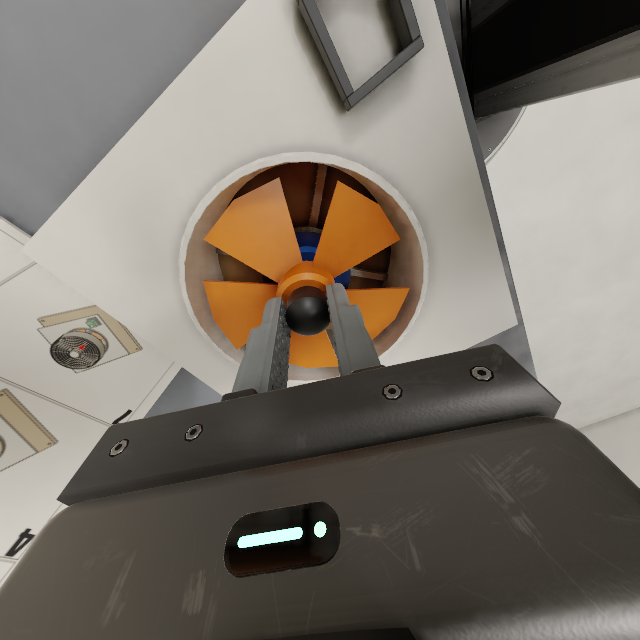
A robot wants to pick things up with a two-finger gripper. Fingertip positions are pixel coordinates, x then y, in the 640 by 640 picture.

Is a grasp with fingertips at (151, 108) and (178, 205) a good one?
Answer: No

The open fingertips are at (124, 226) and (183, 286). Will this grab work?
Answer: No

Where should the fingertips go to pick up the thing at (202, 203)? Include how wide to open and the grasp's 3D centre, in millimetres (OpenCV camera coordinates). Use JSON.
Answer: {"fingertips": [[277, 113], [321, 201]], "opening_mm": 42, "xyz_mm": [-9, -80, 125]}

